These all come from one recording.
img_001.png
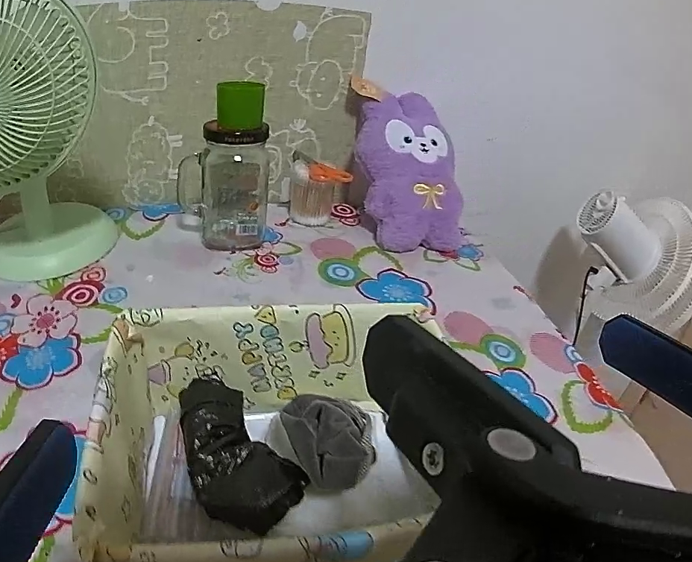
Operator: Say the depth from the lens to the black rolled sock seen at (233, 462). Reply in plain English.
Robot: The camera's distance to the black rolled sock seen at (233, 462) comes out to 22.1 centimetres.
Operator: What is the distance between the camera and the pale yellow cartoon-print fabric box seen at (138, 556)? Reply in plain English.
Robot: The pale yellow cartoon-print fabric box seen at (138, 556) sits 13.1 centimetres from the camera.
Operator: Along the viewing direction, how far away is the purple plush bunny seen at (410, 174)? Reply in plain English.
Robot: Seen from the camera, the purple plush bunny seen at (410, 174) lies at a depth of 55.9 centimetres.
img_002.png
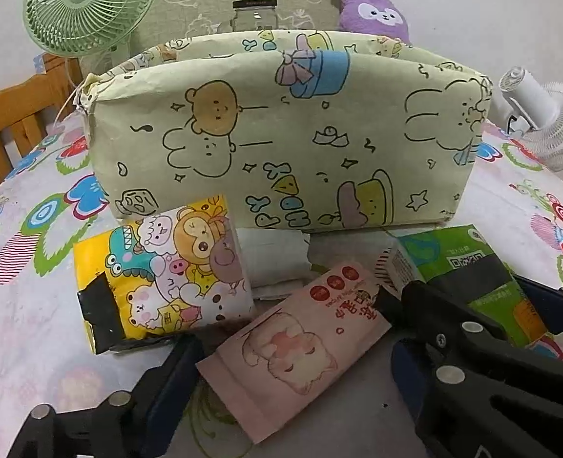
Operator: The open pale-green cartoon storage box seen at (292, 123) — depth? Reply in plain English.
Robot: The distance between the lens and the open pale-green cartoon storage box seen at (292, 123) is 11.9 centimetres.
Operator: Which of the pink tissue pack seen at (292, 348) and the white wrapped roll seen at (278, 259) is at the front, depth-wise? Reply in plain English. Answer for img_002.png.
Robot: Comparing how far the pink tissue pack seen at (292, 348) and the white wrapped roll seen at (278, 259) are from the camera, the nearer is the pink tissue pack.
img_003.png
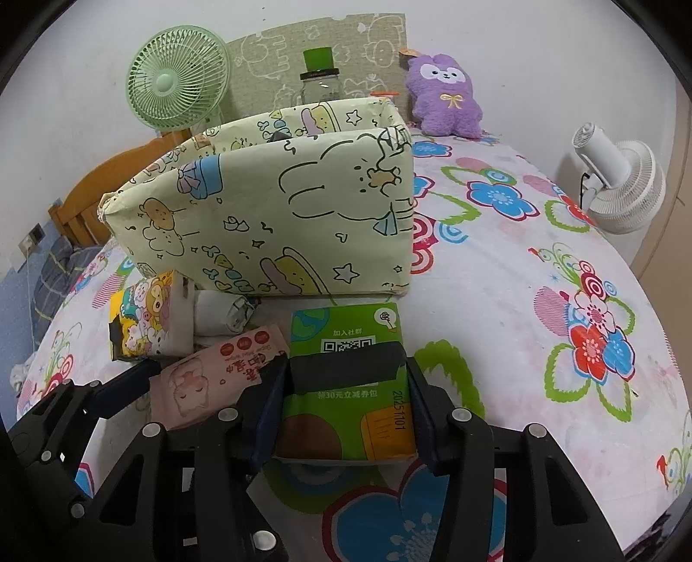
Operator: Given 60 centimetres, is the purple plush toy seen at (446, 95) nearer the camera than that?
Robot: Yes.
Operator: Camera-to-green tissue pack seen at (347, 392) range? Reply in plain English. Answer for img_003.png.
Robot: The green tissue pack seen at (347, 392) has a depth from the camera of 9.8 centimetres.
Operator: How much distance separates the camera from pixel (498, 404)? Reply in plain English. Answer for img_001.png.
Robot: In camera coordinates, pixel (498, 404) has a depth of 6.8 centimetres.
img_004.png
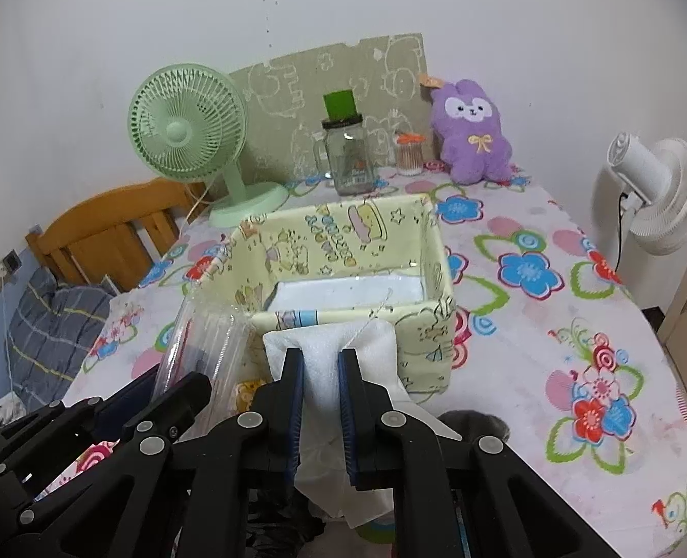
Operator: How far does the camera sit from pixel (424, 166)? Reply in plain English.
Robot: Pixel (424, 166) sits 61.8 centimetres from the camera.
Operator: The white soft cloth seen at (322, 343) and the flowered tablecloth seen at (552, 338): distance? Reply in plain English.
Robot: The Euclidean distance from the white soft cloth seen at (322, 343) to the flowered tablecloth seen at (552, 338) measures 23.2 centimetres.
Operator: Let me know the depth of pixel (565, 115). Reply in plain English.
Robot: The photo places pixel (565, 115) at a depth of 52.4 centimetres.
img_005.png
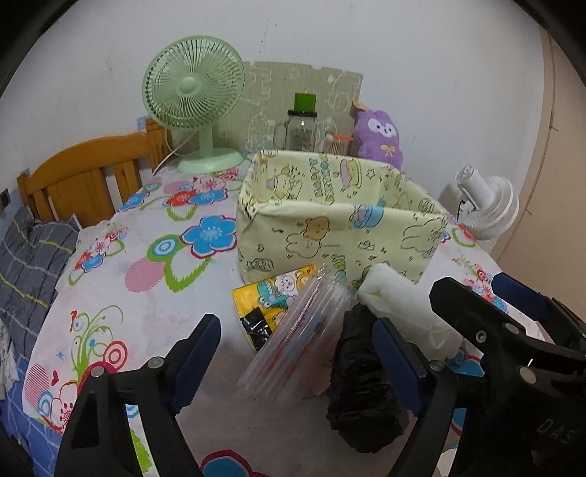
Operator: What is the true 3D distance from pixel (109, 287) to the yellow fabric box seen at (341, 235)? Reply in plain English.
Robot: A string stretched from pixel (109, 287) to the yellow fabric box seen at (341, 235) would measure 26.8 centimetres.
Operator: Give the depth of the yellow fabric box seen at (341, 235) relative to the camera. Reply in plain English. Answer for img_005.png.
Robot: The camera sees the yellow fabric box seen at (341, 235) at a depth of 18.5 centimetres.
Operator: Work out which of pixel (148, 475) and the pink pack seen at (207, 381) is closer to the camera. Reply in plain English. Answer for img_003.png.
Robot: Checking pixel (148, 475) against the pink pack seen at (207, 381), the one with less depth is pixel (148, 475).
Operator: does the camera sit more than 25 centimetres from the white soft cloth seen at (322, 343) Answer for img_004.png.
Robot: No.
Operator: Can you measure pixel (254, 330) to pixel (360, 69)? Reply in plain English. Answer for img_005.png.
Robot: A straight line from pixel (254, 330) to pixel (360, 69) would be 72.2 centimetres long.
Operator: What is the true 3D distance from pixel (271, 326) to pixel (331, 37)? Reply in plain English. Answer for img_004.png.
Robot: Pixel (271, 326) and pixel (331, 37) are 59.4 centimetres apart.
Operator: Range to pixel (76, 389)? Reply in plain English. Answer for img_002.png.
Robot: The photo places pixel (76, 389) at a depth of 10.1 centimetres.
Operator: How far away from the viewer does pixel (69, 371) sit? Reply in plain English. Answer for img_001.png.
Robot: Pixel (69, 371) is at a depth of 32.0 centimetres.
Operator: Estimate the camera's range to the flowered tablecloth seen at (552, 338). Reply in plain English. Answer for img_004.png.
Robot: Measured from the camera, the flowered tablecloth seen at (552, 338) is 24.3 centimetres away.
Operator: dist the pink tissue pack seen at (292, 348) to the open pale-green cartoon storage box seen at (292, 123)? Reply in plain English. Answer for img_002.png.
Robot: Straight-line distance, the pink tissue pack seen at (292, 348) to the open pale-green cartoon storage box seen at (292, 123): 9.0 centimetres.
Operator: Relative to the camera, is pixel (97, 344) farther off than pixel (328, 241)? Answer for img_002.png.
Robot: No.
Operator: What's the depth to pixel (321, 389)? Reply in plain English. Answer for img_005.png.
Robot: Pixel (321, 389) has a depth from the camera of 15.1 centimetres.
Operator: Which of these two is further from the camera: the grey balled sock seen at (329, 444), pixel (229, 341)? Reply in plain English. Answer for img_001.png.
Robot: Of the pair the grey balled sock seen at (329, 444) and pixel (229, 341), the one farther out is pixel (229, 341).
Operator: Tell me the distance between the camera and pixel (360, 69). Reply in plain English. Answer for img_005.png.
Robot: Looking through the camera, pixel (360, 69) is about 47.6 centimetres away.
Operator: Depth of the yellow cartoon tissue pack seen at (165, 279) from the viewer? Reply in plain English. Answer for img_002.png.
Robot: The depth of the yellow cartoon tissue pack seen at (165, 279) is 10.8 centimetres.
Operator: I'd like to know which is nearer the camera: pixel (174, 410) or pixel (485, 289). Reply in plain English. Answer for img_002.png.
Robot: The nearer to the camera, of pixel (174, 410) and pixel (485, 289), is pixel (174, 410).
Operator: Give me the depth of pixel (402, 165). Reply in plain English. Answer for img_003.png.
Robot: Relative to the camera, pixel (402, 165) sits at a depth of 9.8 centimetres.
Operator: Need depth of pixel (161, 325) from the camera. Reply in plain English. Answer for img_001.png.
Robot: The camera depth at pixel (161, 325) is 25.3 centimetres.
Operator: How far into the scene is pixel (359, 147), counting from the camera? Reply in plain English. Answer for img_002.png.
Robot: The z-distance from the camera to pixel (359, 147) is 12.9 centimetres.
